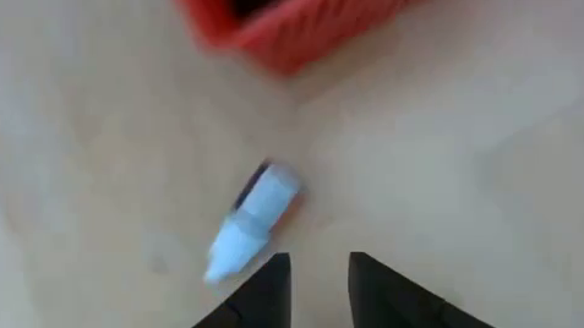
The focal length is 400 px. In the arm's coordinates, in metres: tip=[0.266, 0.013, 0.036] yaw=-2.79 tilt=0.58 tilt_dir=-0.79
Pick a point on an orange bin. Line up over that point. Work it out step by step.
Orange bin: at (333, 7)
Where the gripper would land: (337, 268)
Offset right in the image ≈ 0.007 m
Offset up in the image ≈ 0.076 m
Image right, in the arm's axes = (cos(yaw), sin(yaw)) = (cos(-2.79), sin(-2.79)) = (-0.939, -0.344)
Image up, in the arm's axes = (-sin(yaw), cos(yaw)) = (0.344, -0.939)
Move = offset right · image right + offset up · image up = 0.007 · (-0.939, -0.344) + 0.076 · (0.344, -0.939) = (0.020, -0.074) m
Target = tip + move = (0.266, 0.013) + (0.020, -0.074) = (0.286, -0.061) m
Length of the move = √(0.020² + (-0.074)²) = 0.077 m
Lined up to begin with (within 0.02 m)? 0.077 ≥ 0.02, so no
